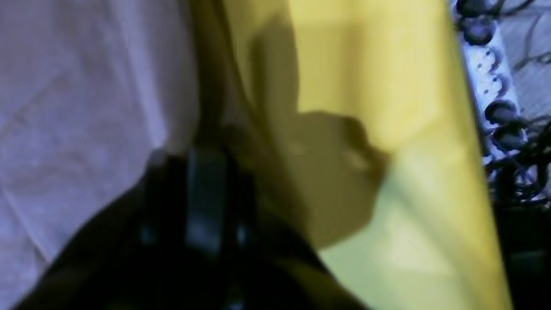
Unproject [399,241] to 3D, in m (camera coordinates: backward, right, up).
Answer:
(-0.169, 0.043, -0.031)

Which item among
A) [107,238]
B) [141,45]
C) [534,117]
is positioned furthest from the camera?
[534,117]

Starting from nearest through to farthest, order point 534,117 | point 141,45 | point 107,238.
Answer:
point 107,238, point 141,45, point 534,117

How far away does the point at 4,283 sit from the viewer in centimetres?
20.2

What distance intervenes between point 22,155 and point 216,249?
0.134 m

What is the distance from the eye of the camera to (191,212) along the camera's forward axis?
0.302ft

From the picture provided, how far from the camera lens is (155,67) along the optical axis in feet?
0.456

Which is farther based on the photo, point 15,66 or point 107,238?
point 15,66

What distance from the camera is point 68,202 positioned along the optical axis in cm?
18.4

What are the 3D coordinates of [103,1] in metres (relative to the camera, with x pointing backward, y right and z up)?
(-0.161, -0.063, 0.056)

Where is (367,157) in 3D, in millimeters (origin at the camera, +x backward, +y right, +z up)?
(-163, 30, -1)

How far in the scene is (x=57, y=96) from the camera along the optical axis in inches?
6.80

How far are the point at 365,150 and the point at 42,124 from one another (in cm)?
12.7

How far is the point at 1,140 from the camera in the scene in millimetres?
181

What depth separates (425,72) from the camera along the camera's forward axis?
154 mm

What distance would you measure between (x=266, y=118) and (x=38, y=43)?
3.72 inches

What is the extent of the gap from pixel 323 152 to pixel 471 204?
51 millimetres

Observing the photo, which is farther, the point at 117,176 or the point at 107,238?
the point at 117,176

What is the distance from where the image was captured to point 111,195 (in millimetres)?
181

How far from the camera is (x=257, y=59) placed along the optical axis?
159mm

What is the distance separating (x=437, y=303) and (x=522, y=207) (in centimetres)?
70.1

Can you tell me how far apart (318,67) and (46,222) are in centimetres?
13.3

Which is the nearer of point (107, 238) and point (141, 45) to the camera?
point (107, 238)
